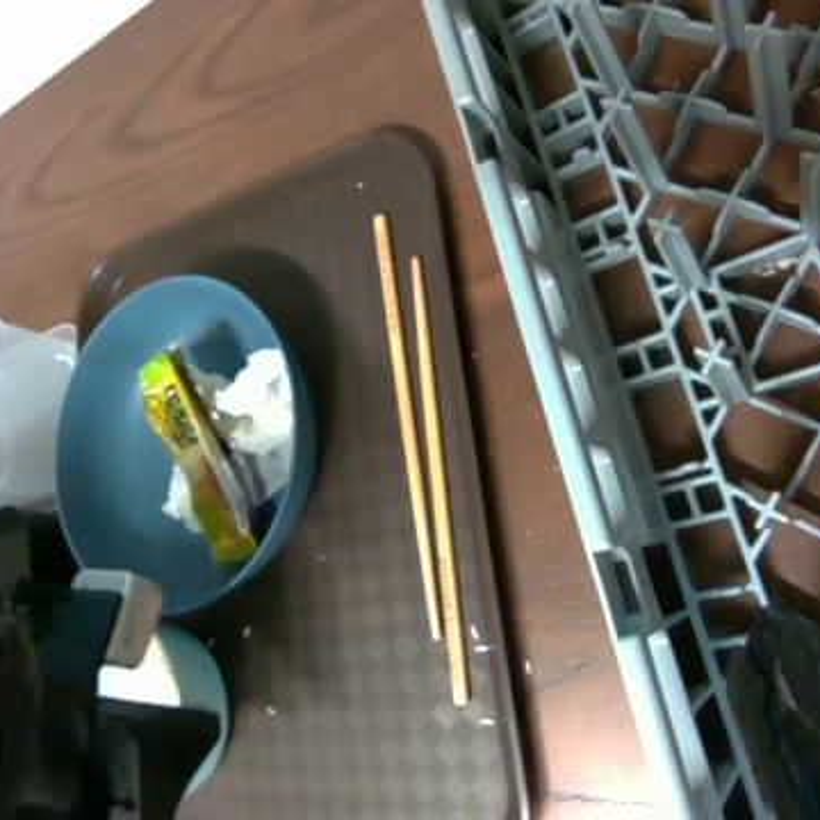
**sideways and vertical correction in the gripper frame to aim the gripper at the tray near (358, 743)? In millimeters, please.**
10 to the left, 260 down

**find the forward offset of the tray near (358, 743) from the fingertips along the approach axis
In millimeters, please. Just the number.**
215

